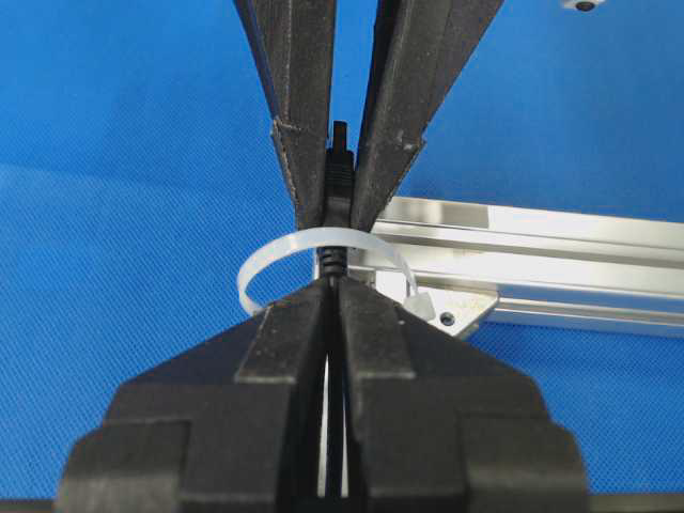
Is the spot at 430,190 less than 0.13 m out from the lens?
No.
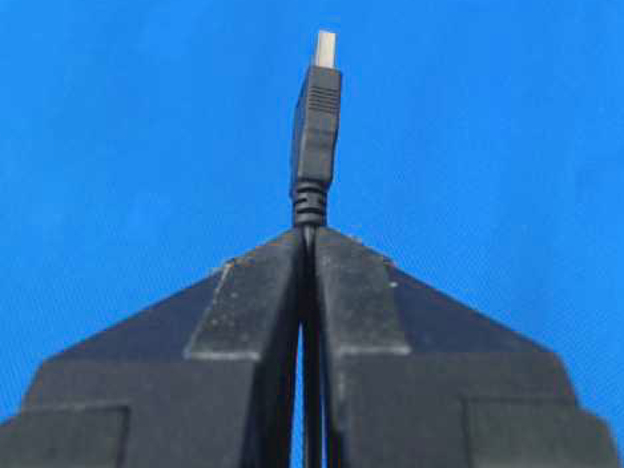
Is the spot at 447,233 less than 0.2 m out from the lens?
No.
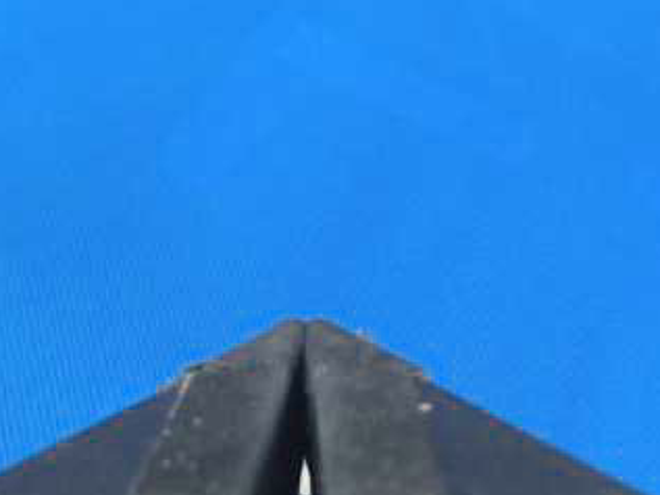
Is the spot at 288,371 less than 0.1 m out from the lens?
No.
